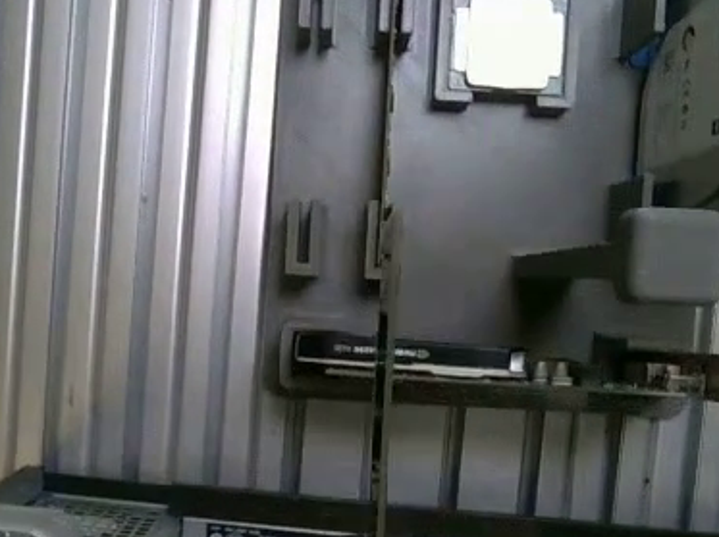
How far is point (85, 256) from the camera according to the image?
1.195 ft

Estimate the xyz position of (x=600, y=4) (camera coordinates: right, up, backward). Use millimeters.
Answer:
(114, 124, -379)

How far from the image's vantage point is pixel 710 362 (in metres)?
0.289

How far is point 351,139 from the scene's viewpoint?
369 mm

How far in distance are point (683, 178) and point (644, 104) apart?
5.5 cm

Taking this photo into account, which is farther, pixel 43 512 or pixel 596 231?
pixel 596 231

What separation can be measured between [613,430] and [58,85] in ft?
1.055

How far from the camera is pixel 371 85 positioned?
0.371 meters

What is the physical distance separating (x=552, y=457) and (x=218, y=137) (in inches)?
8.98

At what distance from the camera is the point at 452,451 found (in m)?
0.375

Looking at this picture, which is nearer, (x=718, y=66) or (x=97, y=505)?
(x=718, y=66)

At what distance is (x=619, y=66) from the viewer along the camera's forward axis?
0.379 m

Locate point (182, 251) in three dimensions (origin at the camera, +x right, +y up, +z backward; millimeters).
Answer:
(-87, 8, -369)

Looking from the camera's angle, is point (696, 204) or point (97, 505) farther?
point (97, 505)

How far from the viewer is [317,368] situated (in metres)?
0.295

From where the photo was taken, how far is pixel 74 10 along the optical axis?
0.371 m

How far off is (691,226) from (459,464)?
0.603 feet

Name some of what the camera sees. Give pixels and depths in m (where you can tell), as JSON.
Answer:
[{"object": "grey parts tray", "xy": [465, 195], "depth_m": 0.371}, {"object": "ram", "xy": [384, 312]}]
